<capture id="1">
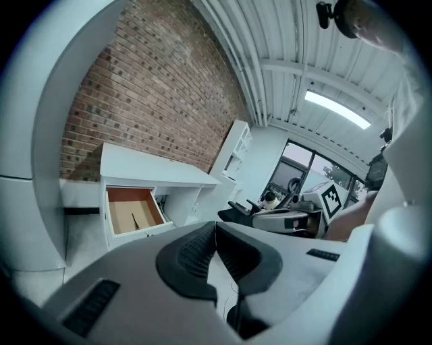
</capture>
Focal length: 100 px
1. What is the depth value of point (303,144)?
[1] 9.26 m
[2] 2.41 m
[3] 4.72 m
[2]
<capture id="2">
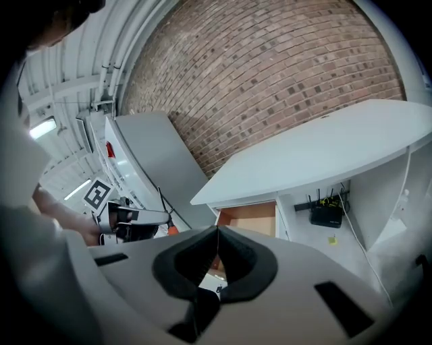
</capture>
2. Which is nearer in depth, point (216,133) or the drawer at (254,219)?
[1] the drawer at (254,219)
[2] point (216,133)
[1]
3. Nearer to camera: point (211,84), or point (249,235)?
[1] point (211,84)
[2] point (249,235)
[2]
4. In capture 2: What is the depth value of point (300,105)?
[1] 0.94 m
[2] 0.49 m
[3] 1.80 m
[2]
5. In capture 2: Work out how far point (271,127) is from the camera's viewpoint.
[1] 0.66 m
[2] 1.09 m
[1]
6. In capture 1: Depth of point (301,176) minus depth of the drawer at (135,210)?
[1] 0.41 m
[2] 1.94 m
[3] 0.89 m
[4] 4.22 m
[2]
